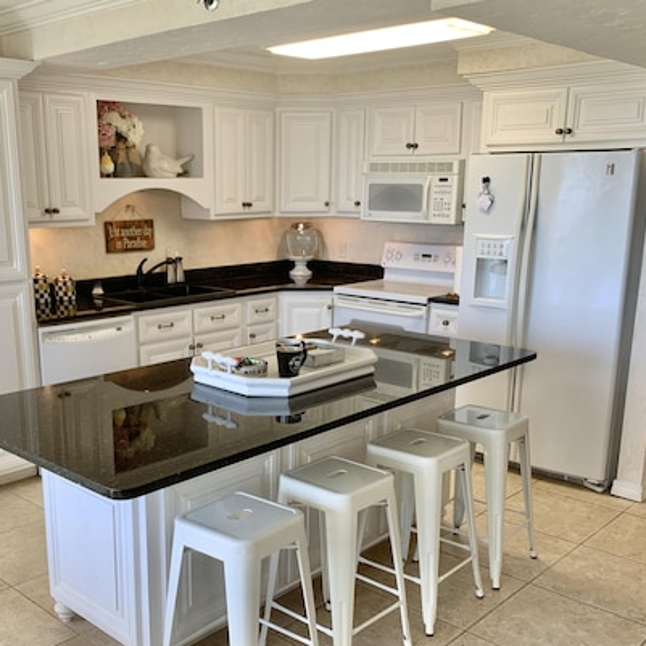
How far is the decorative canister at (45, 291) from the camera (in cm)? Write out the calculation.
Edge pixels: (38, 267), (43, 320)
True span ≈ 30.5 cm
Span in the image = √((43 - 38)² + (320 - 267)²) = 53 px
Focal length ≈ 770 px
Depth = focal length × true span / span in the image = 770 × 30.5 / 53 = 443.1 cm
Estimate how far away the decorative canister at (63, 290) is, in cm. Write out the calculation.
Edge pixels: (62, 270), (65, 317)
True span ≈ 27.3 cm
Span in the image = √((65 - 62)² + (317 - 270)²) = 47 px
Depth = focal length × true span / span in the image = 770 × 27.3 / 47 = 447.3 cm
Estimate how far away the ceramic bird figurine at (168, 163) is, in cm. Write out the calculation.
Edge pixels: (142, 159), (192, 159)
True span ≈ 32.2 cm
Span in the image = 192 - 142 = 50 px
Depth = focal length × true span / span in the image = 770 × 32.2 / 50 = 495.9 cm
